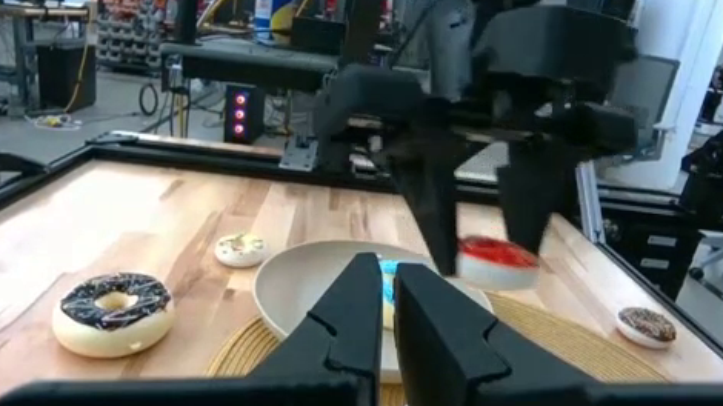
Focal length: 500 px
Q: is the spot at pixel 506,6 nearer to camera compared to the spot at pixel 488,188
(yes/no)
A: Yes
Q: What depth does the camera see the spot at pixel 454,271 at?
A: 25 cm
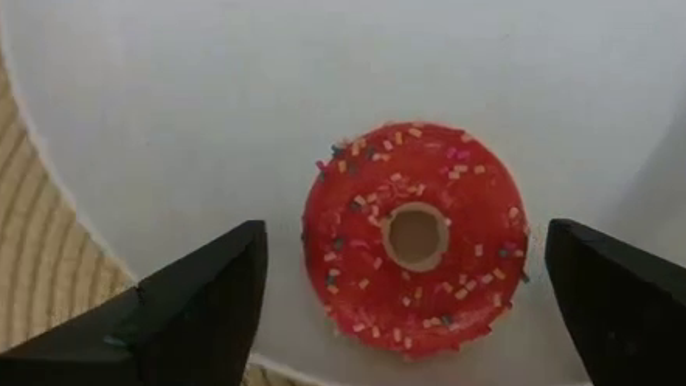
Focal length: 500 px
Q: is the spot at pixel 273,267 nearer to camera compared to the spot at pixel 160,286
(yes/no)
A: No
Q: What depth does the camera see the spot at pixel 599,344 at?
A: 9 cm
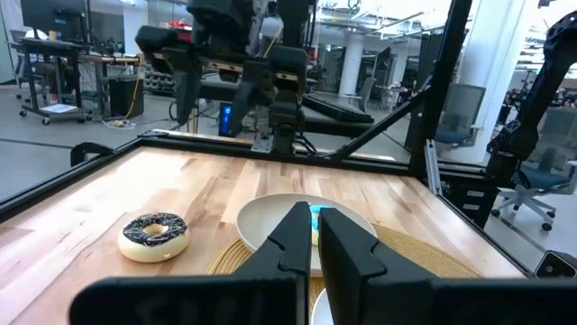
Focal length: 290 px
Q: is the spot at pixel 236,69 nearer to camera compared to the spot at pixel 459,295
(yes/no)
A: No
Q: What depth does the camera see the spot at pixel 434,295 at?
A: 4 cm
